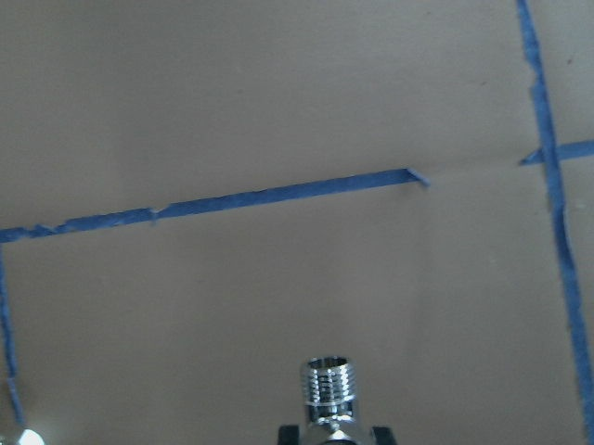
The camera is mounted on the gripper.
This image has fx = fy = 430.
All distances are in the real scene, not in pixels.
Query: how far the spot at pixel (75, 123) from the spot at pixel (126, 146)
Result: about 1.7in
Query: Estimate depth: the spot at pixel (75, 123).
Result: about 12.3in
Query: distance from camera to the spot at pixel (492, 227)?
Result: about 11.0in
Query: Tell me how far it is between the spot at pixel (492, 227) and the spot at pixel (303, 344).
Result: about 5.8in
Query: What's the camera's distance to the spot at pixel (303, 344)?
Result: about 11.5in
Query: How much distance lies between the spot at pixel (182, 304) and the spot at pixel (75, 274), point to point?
Result: about 3.3in
Query: Distance of the spot at pixel (126, 146) from the lens?
Result: about 12.1in
Query: For this image, is the spot at pixel (58, 253) less than 5in away from the camera?
Result: no
